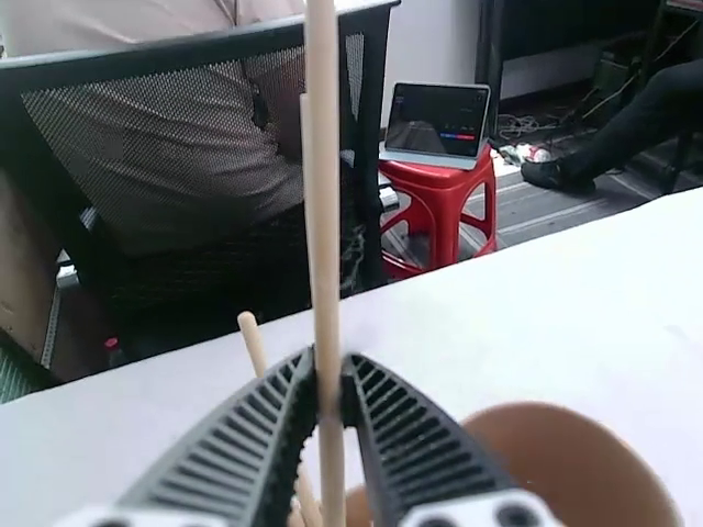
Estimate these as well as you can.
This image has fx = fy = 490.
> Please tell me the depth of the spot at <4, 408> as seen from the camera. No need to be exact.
Around 43 centimetres.
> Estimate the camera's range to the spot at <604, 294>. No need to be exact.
46 centimetres.
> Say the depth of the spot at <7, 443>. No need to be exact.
Approximately 40 centimetres.
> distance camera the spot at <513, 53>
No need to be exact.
It's roughly 218 centimetres from the lens.
